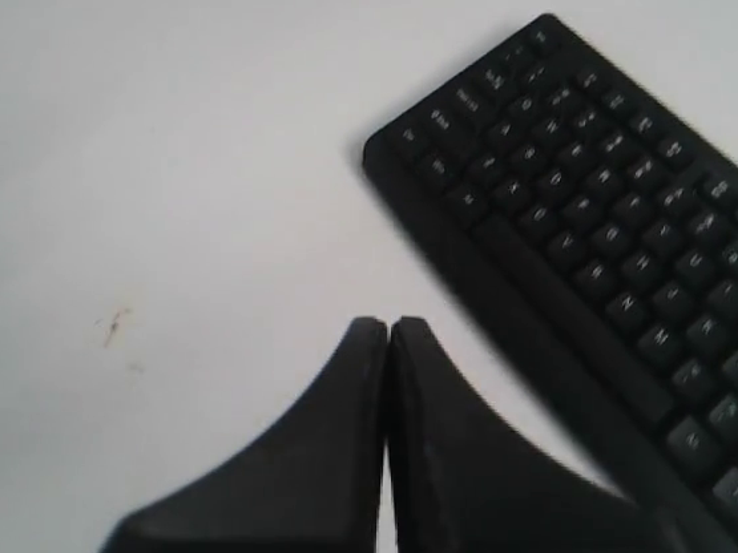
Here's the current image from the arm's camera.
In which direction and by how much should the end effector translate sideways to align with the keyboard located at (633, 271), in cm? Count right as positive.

12

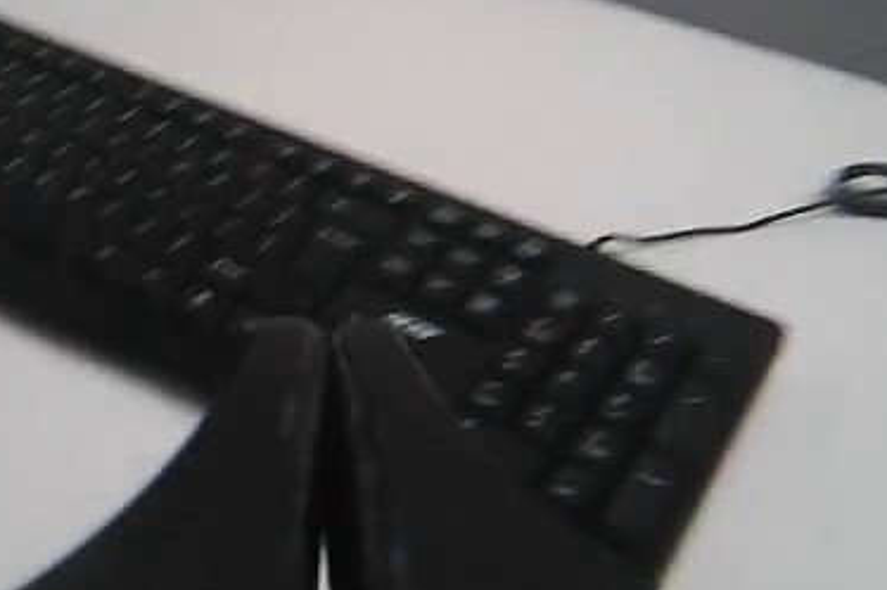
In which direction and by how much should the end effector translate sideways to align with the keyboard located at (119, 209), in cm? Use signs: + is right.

-8

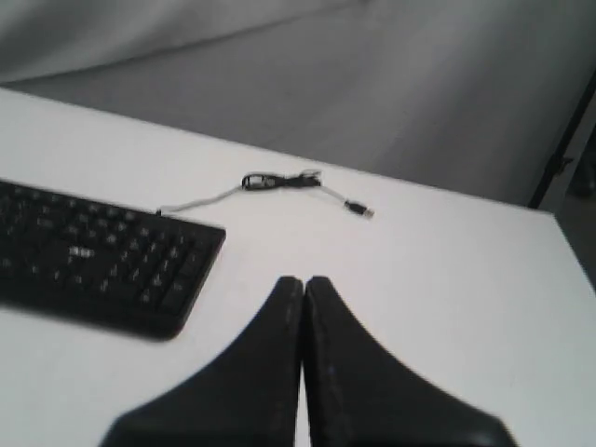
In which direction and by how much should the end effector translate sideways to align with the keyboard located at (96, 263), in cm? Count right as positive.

-18

